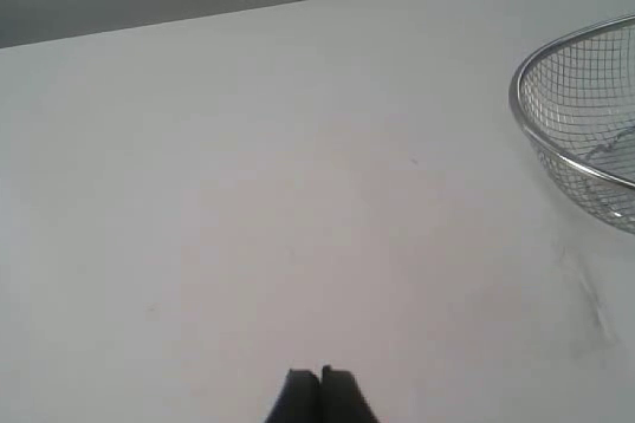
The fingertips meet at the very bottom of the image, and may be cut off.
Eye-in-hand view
- lateral and vertical gripper move to the basket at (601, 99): 20.8 cm right, 3.0 cm up
- fingertip approach offset of the basket: 33.9 cm
